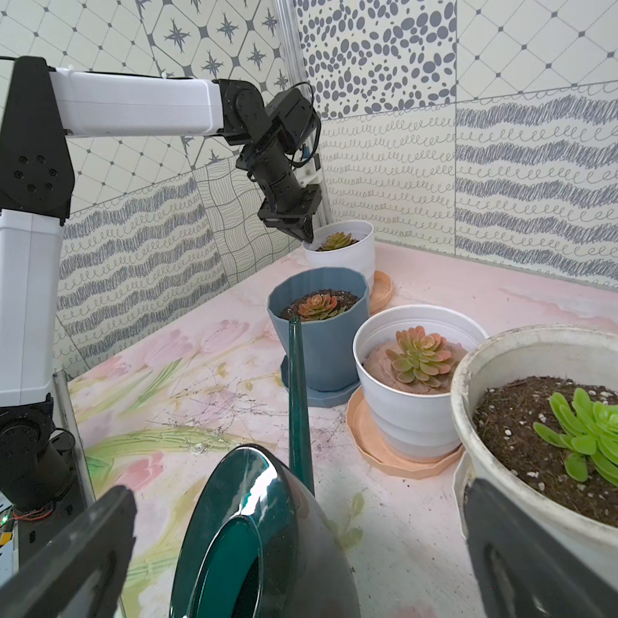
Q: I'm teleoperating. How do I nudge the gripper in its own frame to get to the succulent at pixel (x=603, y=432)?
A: Shift 19.8 cm to the right, 8.2 cm down and 10.3 cm forward.
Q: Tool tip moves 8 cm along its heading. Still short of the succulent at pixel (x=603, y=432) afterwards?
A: yes
